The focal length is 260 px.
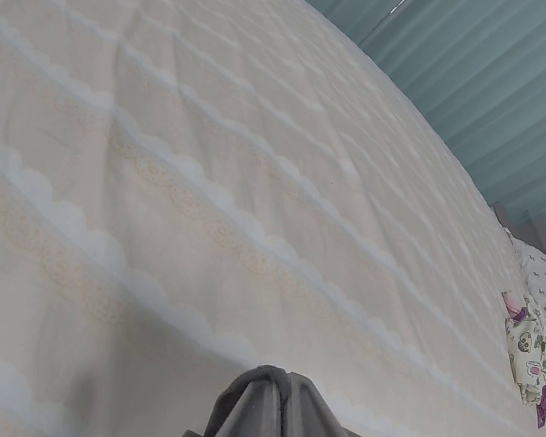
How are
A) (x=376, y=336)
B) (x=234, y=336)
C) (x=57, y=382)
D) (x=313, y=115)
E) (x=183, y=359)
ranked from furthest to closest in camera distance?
(x=313, y=115) → (x=376, y=336) → (x=234, y=336) → (x=183, y=359) → (x=57, y=382)

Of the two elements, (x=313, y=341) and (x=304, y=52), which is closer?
(x=313, y=341)

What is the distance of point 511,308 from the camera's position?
1.685 feet

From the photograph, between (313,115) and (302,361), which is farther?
(313,115)

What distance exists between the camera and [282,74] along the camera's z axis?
0.34m

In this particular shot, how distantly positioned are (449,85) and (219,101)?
1.42 meters

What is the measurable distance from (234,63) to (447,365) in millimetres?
440

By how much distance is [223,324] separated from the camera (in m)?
0.14

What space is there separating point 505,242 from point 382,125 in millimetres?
963

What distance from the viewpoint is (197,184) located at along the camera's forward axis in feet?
0.56

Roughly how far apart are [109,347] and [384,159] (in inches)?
16.41

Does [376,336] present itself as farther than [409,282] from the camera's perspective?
No

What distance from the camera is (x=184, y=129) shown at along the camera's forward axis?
0.618ft

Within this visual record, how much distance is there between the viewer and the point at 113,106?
0.533 ft

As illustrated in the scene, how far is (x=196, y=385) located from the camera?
112mm

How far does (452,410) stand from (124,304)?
34.5cm

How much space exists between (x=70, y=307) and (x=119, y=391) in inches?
1.76

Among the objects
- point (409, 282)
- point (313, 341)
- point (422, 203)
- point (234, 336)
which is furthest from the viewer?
point (422, 203)

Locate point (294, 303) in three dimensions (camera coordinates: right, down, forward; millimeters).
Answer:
(15, 57, 169)

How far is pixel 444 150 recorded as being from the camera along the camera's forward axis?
0.87m

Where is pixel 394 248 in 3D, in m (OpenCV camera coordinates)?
(0.141, 0.032, 0.280)

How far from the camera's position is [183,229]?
0.15 metres

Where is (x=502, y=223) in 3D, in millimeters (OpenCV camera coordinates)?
(1397, -3, 1250)
